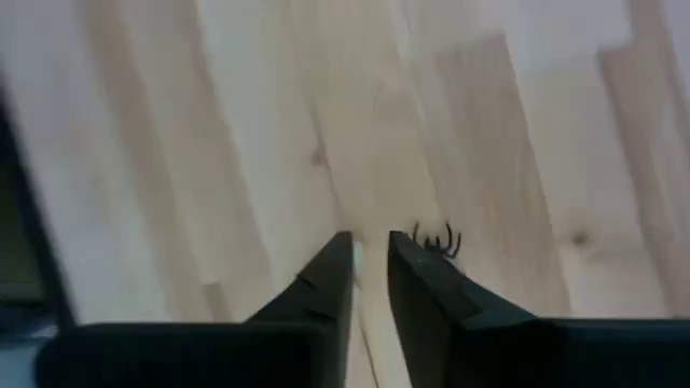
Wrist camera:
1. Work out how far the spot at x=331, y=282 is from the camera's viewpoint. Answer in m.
0.072
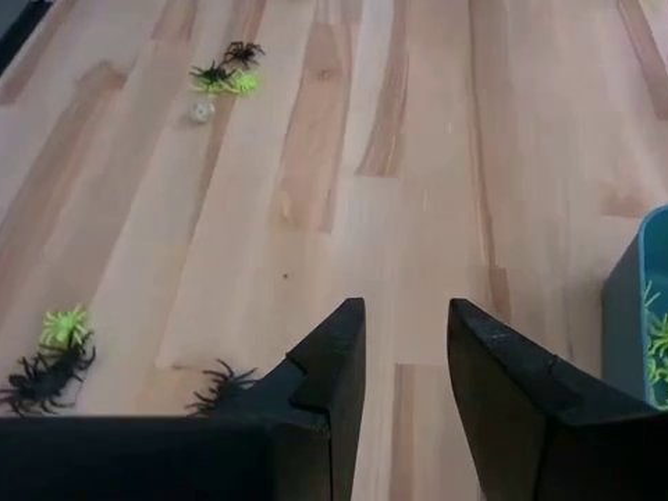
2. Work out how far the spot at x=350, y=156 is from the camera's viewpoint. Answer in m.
0.320
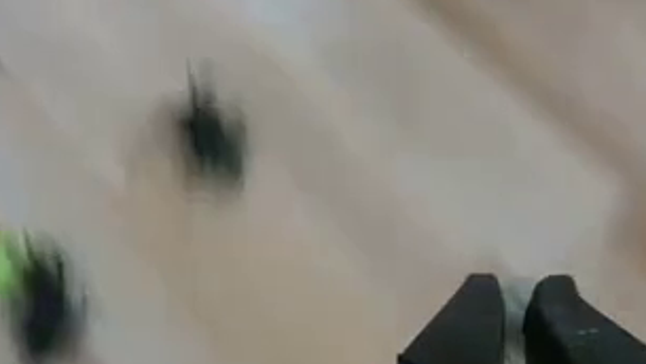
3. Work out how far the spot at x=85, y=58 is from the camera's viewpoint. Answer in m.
0.296
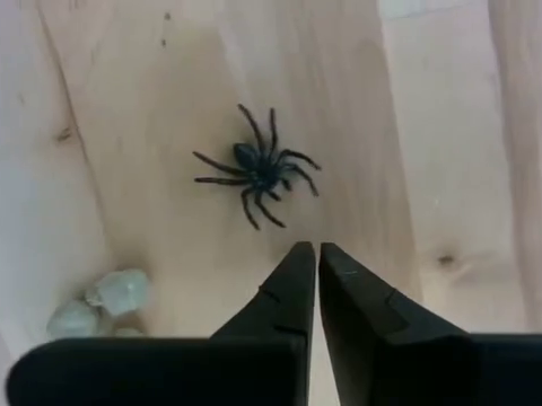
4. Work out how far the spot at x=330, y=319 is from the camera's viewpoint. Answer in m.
0.089
